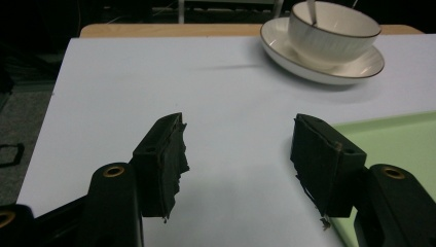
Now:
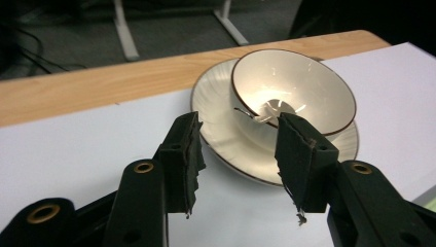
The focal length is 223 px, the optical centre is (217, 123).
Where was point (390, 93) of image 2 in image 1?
[422, 60]
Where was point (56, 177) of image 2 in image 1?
[174, 62]
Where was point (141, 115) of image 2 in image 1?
[223, 45]
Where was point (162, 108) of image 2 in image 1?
[237, 43]
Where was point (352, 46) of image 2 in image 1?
[391, 34]
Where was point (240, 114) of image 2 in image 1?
[296, 31]
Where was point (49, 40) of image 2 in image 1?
hidden
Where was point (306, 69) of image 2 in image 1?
[345, 17]
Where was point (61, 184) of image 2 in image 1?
[178, 65]
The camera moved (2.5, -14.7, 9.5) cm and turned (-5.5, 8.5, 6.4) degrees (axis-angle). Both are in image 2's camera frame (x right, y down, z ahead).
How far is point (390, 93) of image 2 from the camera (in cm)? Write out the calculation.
In image 1: (422, 60)
Lens distortion: small
Corrected for the turn = (422, 60) rotated by (5.5, -8.5, -6.4) degrees = (365, 25)
Disparity in y = 25 - 93 = -68 px
Pixels from centre = 25 - 123 = -98 px
Depth = (focal length · move down - pixels from centre · move ahead) / disparity = (223 · (-14.7) - (-98) · 9.5) / (-68) = (-3278.1 - (-931)) / (-68) = -2347.1 / (-68) = 34.5 cm
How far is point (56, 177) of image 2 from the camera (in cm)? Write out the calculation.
In image 1: (174, 62)
Lens distortion: small
Corrected for the turn = (174, 62) rotated by (5.5, -8.5, -6.4) degrees = (128, 43)
Disparity in y = 43 - 177 = -134 px
Pixels from centre = 43 - 123 = -80 px
Depth = (focal length · move down - pixels from centre · move ahead) / disparity = (223 · (-14.7) - (-80) · 9.5) / (-134) = (-3278.1 - (-760)) / (-134) = -2518.1 / (-134) = 18.8 cm
